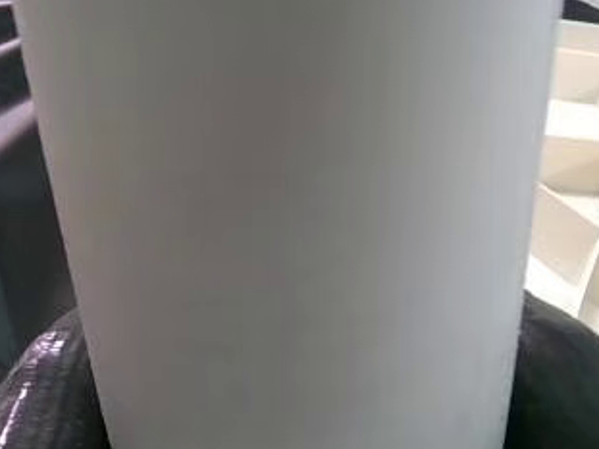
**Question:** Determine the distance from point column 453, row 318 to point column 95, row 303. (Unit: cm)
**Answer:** 2.8 centimetres

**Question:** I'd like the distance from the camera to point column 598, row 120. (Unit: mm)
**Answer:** 511 millimetres

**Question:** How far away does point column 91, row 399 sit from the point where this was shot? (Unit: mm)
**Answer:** 67 millimetres

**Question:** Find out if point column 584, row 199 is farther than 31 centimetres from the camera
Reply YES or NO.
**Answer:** YES

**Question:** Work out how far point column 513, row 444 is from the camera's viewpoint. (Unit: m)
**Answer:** 0.067 metres

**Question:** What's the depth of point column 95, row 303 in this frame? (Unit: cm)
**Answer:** 6.1 centimetres

